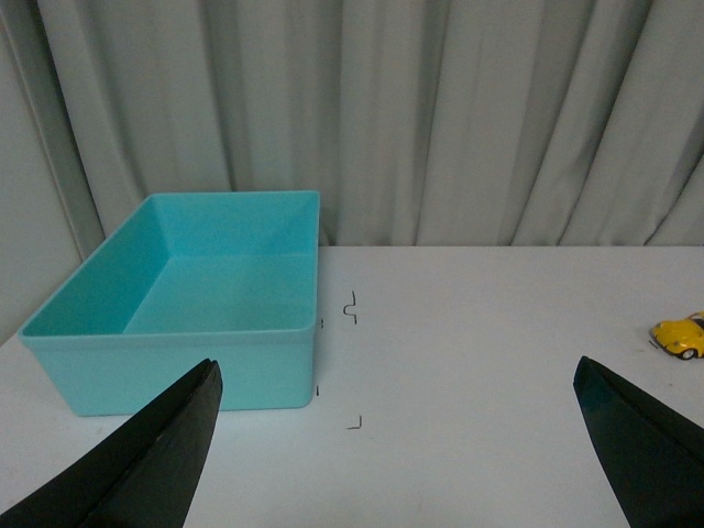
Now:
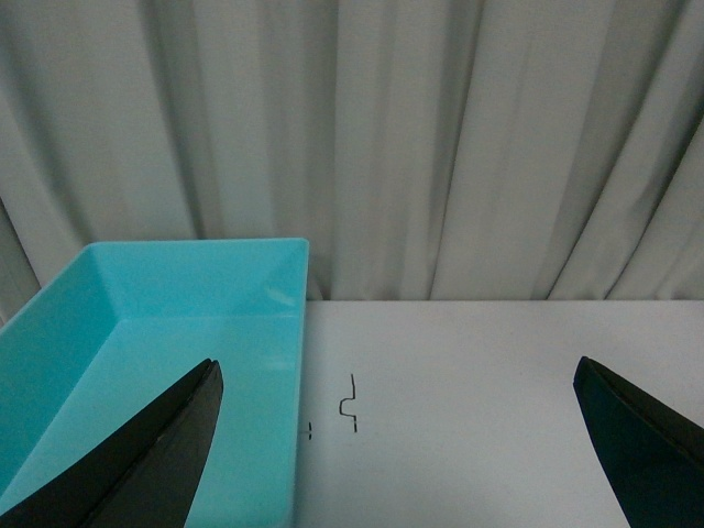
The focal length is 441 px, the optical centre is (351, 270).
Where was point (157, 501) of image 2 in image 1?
on the gripper
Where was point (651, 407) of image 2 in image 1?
on the gripper
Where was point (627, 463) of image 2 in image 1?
on the gripper
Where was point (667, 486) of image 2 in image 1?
on the gripper
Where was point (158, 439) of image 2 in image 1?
on the gripper
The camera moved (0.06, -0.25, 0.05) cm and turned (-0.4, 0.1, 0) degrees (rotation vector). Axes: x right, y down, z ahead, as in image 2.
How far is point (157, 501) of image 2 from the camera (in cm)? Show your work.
Match in image 1: it moves with the camera, so can't triangulate
Depth by eye ≈ 7.4 cm
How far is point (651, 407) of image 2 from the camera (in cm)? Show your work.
Match in image 1: it moves with the camera, so can't triangulate
Depth by eye ≈ 8.1 cm
